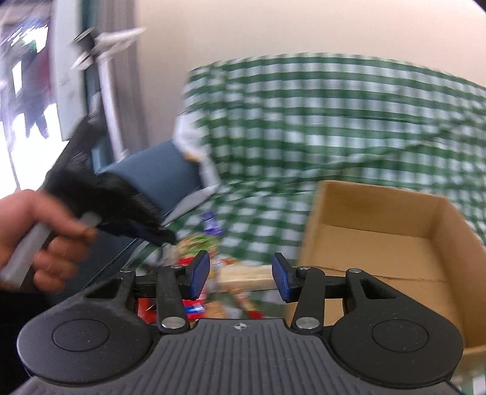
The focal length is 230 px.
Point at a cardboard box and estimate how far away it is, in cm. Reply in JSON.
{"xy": [391, 242], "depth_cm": 38.1}
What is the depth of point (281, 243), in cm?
46.6
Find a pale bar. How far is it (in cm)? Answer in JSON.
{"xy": [244, 278], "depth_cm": 35.4}
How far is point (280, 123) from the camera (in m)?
0.60
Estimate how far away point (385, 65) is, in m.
0.48
